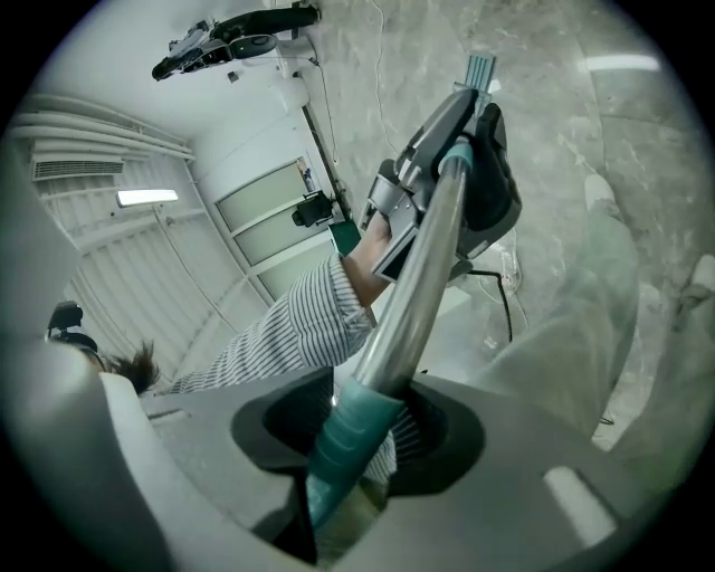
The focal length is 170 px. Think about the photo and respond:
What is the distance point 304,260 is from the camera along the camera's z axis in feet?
12.571

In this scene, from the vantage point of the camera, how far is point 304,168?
296.2cm

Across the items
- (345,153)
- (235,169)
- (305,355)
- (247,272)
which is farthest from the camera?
(247,272)

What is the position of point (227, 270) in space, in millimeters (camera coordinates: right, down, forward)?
(-2777, -311, 3051)

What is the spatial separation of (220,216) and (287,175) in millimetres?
1728

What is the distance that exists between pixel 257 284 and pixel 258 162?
272.7 centimetres

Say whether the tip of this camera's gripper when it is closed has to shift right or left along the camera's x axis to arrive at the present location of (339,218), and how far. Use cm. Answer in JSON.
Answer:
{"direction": "left", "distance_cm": 39.4}

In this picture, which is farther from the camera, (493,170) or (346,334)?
(346,334)

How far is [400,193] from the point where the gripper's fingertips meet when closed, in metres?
0.150

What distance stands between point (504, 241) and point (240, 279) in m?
4.345

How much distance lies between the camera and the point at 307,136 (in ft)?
8.541

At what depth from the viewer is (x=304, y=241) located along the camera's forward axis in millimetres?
3652

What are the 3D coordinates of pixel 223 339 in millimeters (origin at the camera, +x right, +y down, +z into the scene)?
(-2217, 883, 2288)

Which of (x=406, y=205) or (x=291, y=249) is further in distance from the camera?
(x=291, y=249)

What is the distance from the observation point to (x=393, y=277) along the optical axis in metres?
0.147

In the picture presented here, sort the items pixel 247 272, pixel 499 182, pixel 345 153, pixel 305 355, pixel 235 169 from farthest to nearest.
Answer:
pixel 247 272, pixel 235 169, pixel 345 153, pixel 305 355, pixel 499 182

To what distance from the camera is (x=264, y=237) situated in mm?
3415

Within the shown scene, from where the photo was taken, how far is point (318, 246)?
12.347 ft

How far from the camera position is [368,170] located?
1.601 metres

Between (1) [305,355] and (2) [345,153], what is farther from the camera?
(2) [345,153]

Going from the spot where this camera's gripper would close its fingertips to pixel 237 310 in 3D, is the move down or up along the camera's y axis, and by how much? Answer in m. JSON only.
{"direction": "down", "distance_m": 0.430}

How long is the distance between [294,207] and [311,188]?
53.9 cm

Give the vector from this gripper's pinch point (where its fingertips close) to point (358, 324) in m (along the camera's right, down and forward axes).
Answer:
(0.007, -0.014, 0.059)

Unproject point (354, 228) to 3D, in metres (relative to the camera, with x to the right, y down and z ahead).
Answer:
(-0.075, -1.133, 3.246)

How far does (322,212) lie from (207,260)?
2428 millimetres

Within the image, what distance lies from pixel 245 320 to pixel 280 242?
1.833 m

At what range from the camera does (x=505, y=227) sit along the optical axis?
10.6cm
